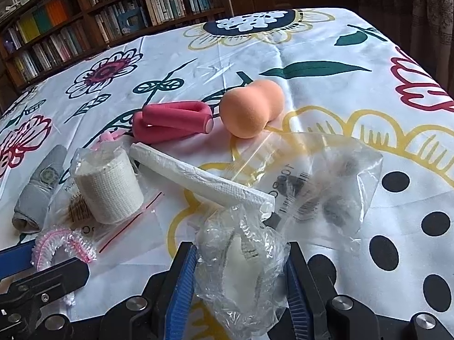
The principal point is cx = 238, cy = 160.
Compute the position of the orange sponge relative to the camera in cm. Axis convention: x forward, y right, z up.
19.5, 0.7, 4.6
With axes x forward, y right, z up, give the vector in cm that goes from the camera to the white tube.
17.5, -2.7, -0.4
